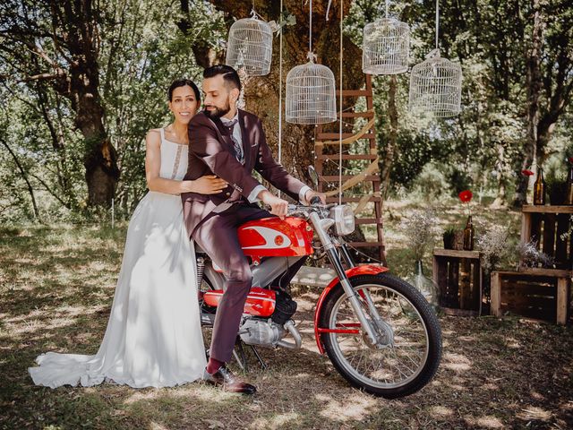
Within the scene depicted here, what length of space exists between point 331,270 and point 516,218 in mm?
7857

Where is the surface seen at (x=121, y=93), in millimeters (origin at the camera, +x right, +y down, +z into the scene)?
(-5057, -3714, 15695)

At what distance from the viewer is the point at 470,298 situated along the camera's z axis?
197 inches

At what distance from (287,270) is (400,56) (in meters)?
2.55

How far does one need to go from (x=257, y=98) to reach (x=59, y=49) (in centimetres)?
838

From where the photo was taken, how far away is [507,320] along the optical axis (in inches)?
184

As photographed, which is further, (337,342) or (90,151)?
(90,151)

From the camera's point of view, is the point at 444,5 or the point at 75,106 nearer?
the point at 75,106

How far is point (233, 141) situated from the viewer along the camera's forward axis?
333cm

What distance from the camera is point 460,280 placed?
5059 mm

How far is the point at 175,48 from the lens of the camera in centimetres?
1102

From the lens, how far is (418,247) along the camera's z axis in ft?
17.1

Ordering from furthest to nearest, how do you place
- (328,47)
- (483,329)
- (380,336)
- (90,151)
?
(90,151), (328,47), (483,329), (380,336)

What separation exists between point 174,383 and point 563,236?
11.7ft

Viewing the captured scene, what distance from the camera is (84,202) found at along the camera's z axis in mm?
13781

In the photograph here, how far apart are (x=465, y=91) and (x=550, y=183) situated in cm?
1359

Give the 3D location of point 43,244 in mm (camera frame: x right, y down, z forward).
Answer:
(-3923, 470, 8273)

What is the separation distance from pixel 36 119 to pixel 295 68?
51.0ft

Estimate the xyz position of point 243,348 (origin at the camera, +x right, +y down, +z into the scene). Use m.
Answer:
(-0.32, 1.00, 3.82)

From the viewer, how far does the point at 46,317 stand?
4.71m

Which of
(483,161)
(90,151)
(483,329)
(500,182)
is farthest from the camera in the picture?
(483,161)

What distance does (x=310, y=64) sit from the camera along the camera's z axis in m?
4.75
